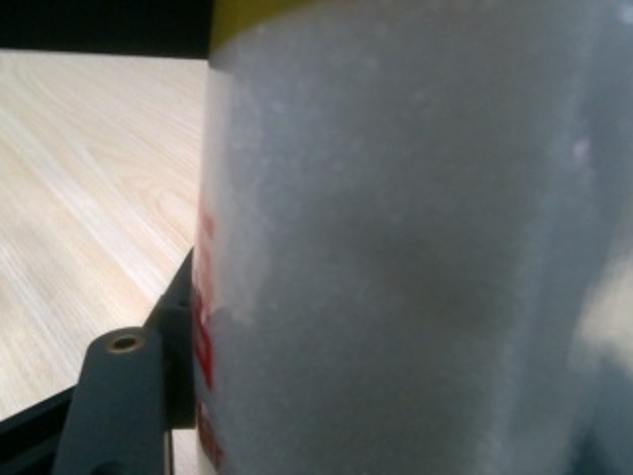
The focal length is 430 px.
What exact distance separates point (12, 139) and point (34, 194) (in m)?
0.09

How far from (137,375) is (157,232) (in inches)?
8.83

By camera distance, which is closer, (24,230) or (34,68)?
(24,230)

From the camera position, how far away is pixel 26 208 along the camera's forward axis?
25.7cm

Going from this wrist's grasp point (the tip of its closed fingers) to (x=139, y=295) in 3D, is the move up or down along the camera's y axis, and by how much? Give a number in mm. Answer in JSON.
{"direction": "down", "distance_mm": 24}

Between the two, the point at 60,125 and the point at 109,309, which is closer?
the point at 109,309

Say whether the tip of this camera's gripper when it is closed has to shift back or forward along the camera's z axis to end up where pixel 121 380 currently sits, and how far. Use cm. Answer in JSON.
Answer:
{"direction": "back", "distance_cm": 5.1}

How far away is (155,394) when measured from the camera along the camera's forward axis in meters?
0.06

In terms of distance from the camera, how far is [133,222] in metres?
0.27

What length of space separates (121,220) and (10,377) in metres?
0.13

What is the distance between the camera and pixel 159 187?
32.2 centimetres

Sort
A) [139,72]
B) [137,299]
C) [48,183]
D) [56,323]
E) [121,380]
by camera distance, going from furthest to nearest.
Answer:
[139,72], [48,183], [137,299], [56,323], [121,380]

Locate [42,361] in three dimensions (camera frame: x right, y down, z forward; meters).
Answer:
(-0.116, 0.052, 0.173)

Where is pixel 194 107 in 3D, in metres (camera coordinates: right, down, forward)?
(-0.143, -0.152, 0.495)

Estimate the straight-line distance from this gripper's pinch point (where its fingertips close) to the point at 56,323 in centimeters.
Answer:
14.8

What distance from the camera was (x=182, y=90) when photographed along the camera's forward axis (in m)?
0.54

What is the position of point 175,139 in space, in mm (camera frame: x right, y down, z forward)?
(-137, -95, 406)

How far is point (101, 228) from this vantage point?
0.852 feet

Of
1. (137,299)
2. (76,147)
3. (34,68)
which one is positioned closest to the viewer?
(137,299)

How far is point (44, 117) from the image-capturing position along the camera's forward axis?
0.37m

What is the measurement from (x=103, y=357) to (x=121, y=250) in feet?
0.65

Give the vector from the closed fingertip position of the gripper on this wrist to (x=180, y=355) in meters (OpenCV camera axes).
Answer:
(-0.025, 0.015, -0.037)

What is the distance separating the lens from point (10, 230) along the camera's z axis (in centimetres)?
23.6

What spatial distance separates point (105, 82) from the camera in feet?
1.60

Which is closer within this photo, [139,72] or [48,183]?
[48,183]

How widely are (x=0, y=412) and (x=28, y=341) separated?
0.117ft

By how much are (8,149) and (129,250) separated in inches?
6.13
